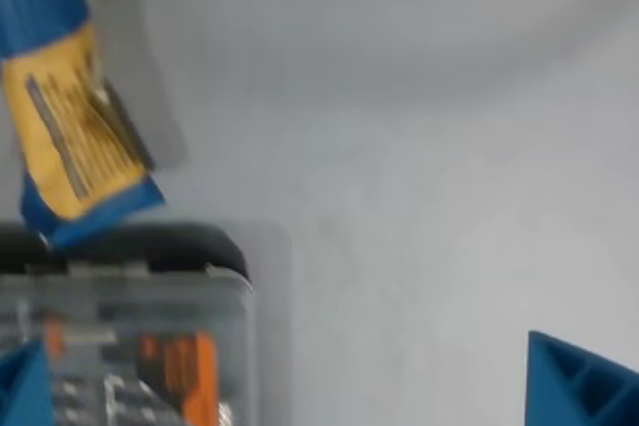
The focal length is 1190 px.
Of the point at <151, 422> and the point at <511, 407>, the point at <151, 422> is higher.
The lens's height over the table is 368 millimetres.
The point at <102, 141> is 27 millimetres above the table.
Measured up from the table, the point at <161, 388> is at 23 millimetres.
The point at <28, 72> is 33 millimetres above the table.
